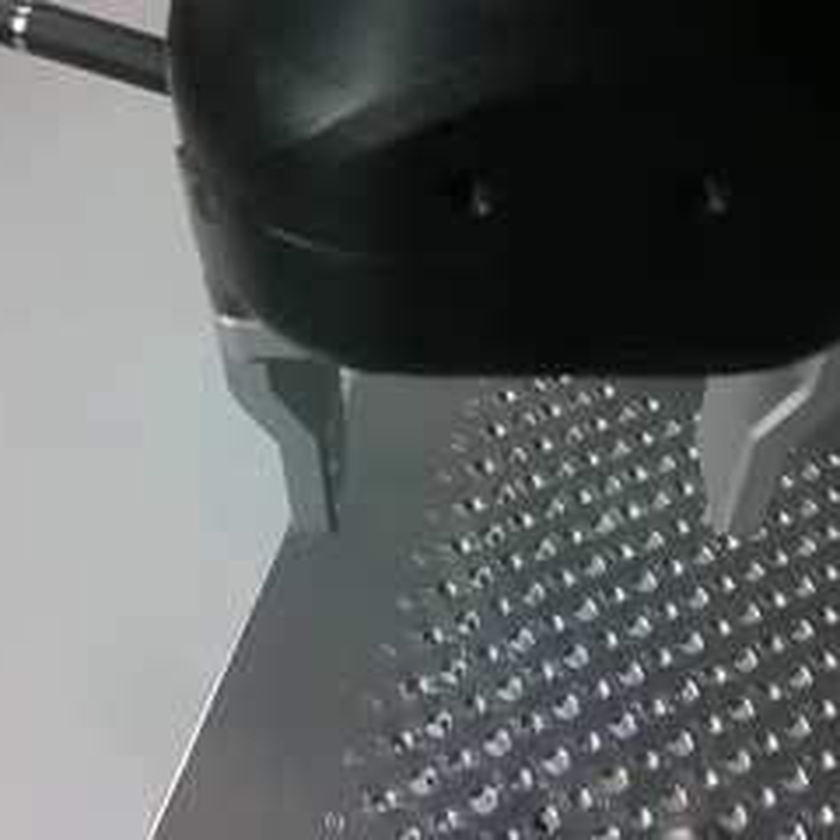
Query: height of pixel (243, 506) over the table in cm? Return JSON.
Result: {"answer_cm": 0.0}
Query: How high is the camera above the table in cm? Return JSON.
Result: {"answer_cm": 32.8}
